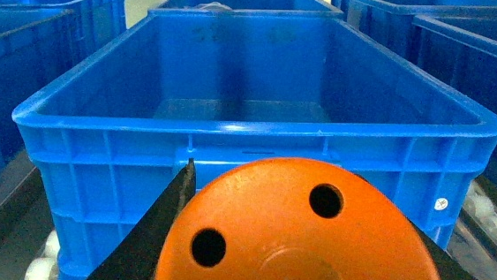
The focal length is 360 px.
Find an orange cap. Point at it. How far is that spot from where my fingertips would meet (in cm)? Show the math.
Where the fingertips would meet: pixel (258, 178), depth ≈ 10.1 cm
Orange cap: pixel (291, 240), depth ≈ 6.2 cm
Forward = object depth - fingertip depth = 6.2 - 10.1 = -3.9 cm
Right of the fingertips ≈ 0.2 cm
Down from the fingertips ≈ 0.2 cm
Total distance = √(forward² + right² + down²) = √((-3.9)² + 0.2² + 0.2²) = 3.9 cm
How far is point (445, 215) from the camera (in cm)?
24.8
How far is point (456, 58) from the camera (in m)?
0.49
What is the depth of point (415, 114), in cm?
31.3
